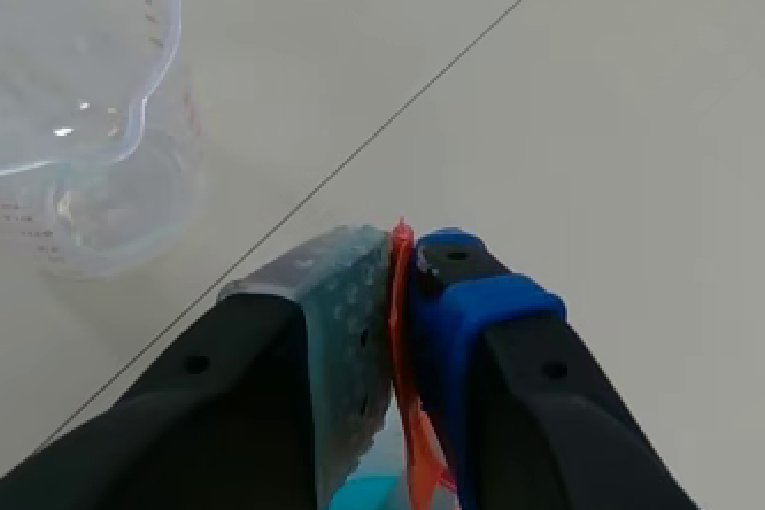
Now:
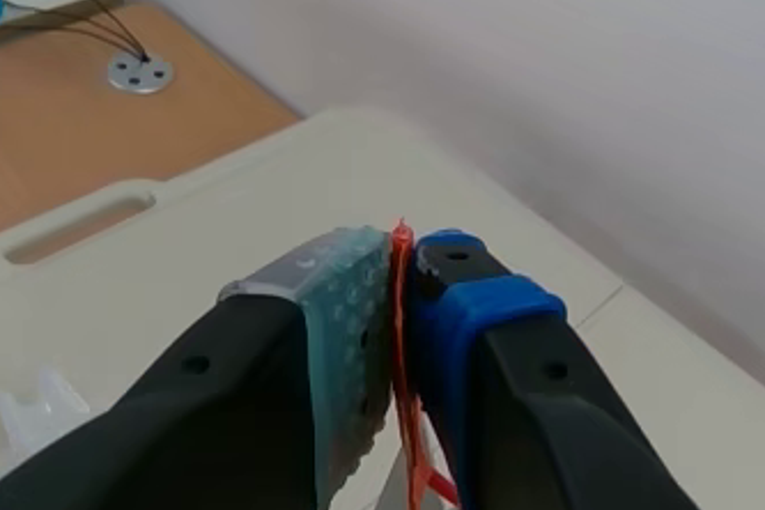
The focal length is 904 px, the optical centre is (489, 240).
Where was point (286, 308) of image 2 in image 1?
on the gripper
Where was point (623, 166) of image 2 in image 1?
out of view
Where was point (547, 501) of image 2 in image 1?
on the gripper
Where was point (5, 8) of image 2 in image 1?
out of view
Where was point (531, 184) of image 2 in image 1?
out of view
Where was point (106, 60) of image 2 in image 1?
out of view
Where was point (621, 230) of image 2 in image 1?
out of view
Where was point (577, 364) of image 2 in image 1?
on the gripper
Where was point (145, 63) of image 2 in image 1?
out of view
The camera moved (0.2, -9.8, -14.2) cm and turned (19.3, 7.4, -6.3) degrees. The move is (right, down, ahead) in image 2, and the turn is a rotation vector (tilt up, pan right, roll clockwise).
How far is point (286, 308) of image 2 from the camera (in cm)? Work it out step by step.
Same point in image 1: it moves with the camera, so can't triangulate
Depth: about 10.0 cm
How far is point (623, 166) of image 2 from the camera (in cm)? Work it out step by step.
Same point in image 1: out of view, so can't triangulate
Depth: about 79.4 cm
